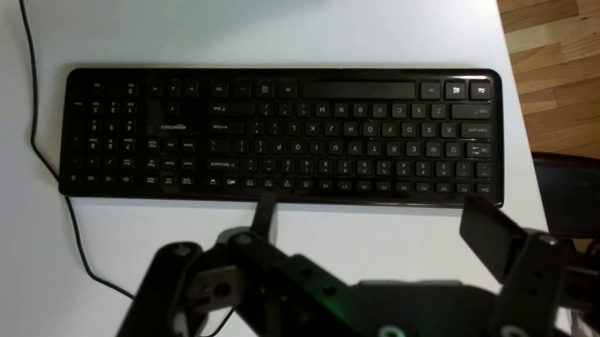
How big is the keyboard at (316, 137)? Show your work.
True size ≈ 44.7 cm
Opposite edges: (62, 137), (502, 138)
Size in the image = √((502 − 62)² + (138 − 137)²) = 440 px
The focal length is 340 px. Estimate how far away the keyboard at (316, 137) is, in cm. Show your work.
Depth = focal length × true size / size in the image = 340 × 44.7 / 440 = 34.5 cm
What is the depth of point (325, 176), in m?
0.341
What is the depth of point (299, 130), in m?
0.343
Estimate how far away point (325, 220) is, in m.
0.360
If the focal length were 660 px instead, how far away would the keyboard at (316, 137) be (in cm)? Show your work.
Depth = focal length × true size / size in the image = 660 × 44.7 / 440 = 67.1 cm
